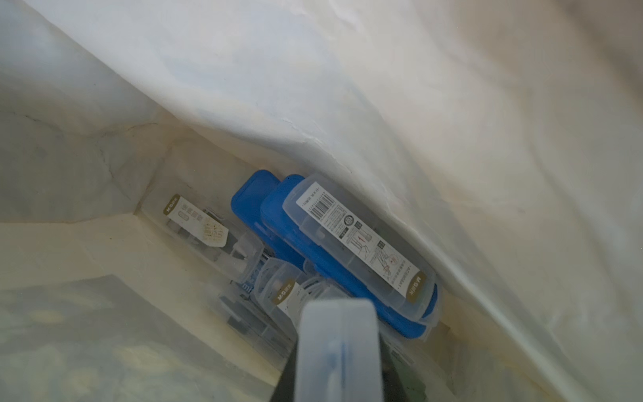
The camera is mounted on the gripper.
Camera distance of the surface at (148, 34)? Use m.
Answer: About 0.111 m.
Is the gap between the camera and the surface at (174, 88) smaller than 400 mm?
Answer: yes
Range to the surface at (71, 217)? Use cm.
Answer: The camera is 22.9 cm from the surface at (71, 217).
